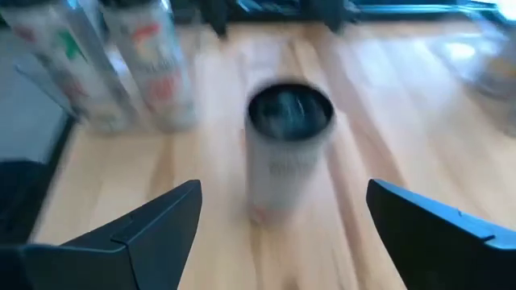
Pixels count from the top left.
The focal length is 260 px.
Along the approach axis, how far is the silver soda can at <139, 18> ahead of the jaws? (in cm) 14.0
Is the silver soda can at <139, 18> higher or lower than the gripper's aim point in the wrist camera, and by what distance? (in cm) 7.8 up
Please say whether the silver soda can at <139, 18> lies to the right of the robot's hand. Nope.
